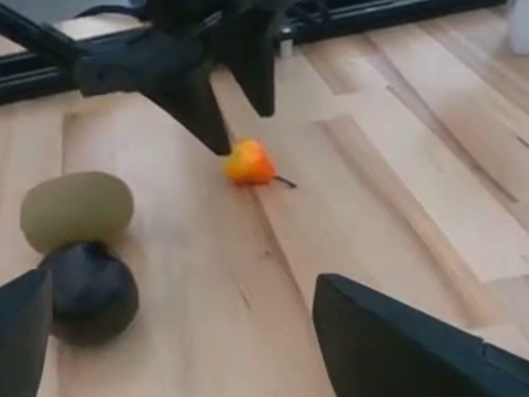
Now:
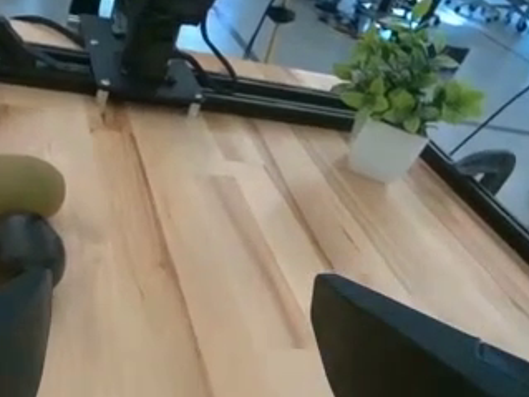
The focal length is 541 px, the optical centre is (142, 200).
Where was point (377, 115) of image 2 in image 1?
out of view
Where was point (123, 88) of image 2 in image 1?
[195, 52]
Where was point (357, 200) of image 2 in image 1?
out of view
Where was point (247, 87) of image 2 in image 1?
out of view
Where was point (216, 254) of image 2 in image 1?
[338, 223]
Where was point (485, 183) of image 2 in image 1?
out of view
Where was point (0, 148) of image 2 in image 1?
[69, 165]
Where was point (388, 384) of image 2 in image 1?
on the gripper
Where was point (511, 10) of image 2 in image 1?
out of view
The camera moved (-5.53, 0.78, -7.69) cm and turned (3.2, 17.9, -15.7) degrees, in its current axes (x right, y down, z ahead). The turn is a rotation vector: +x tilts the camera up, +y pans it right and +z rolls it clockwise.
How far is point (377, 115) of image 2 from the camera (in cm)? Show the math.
Same point in image 1: out of view, so can't triangulate
Depth by eye ~ 53.8 cm
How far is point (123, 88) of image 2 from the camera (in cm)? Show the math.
Same point in image 1: (195, 52)
Lens distortion: small
With the camera's turn undone = (195, 52) rotated by (-3.2, -17.9, 15.7) degrees = (61, 79)
Shift in x = 61 - 123 = -62 px
Pixels from centre = 61 - 142 = -81 px
Depth = (focal length * move right - pixels from centre * move ahead) / shift = (541 * (-5.53) - (-81) * (-7.69)) / (-62) = (-2991.73 - 622.89) / (-62) = -3614.62 / (-62) = 58.3 cm
